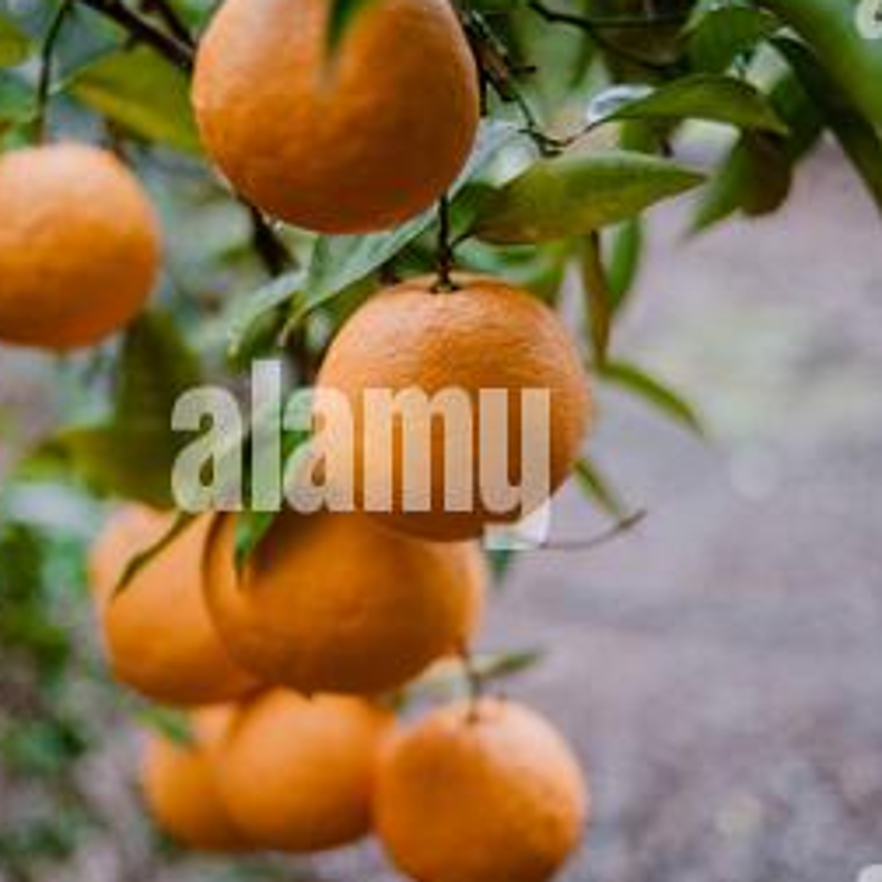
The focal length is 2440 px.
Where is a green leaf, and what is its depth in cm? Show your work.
Location: (579, 197)
Opposite edges: (474, 225), (701, 173)
Size in pixels = sqrt((701 - 474)^2 + (225 - 173)^2) = 233 px
Real size ≈ 6.9 cm
Depth = focal length * real size / size in pixels = 2440 * 6.9 / 233 = 72.3 cm
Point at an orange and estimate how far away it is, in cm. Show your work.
Location: (334, 103)
Opposite edges: (201, 50), (470, 148)
Size in pixels = sqrt((470 - 201)^2 + (148 - 50)^2) = 286 px
Real size ≈ 7.6 cm
Depth = focal length * real size / size in pixels = 2440 * 7.6 / 286 = 64.8 cm
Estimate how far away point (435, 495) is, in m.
0.713
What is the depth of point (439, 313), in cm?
71.0
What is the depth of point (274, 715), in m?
0.976
